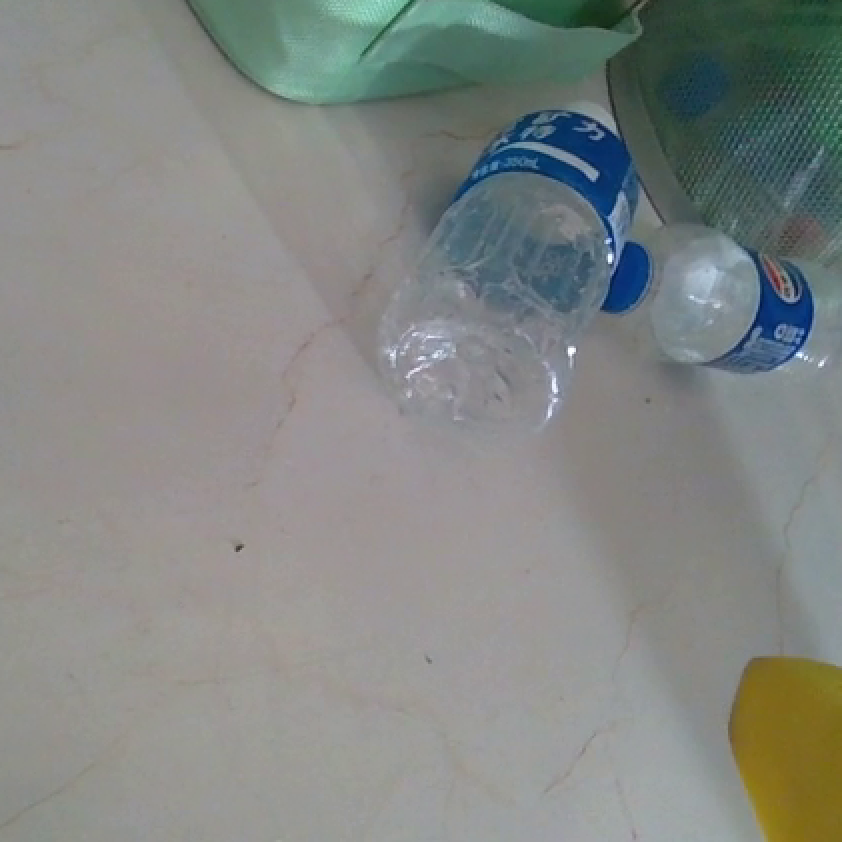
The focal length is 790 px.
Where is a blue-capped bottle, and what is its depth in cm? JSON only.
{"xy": [491, 309], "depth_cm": 22.7}
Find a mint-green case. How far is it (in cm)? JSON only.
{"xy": [327, 15], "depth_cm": 24.9}
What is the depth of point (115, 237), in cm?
22.6
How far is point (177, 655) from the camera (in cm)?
19.7
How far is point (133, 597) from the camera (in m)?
0.195
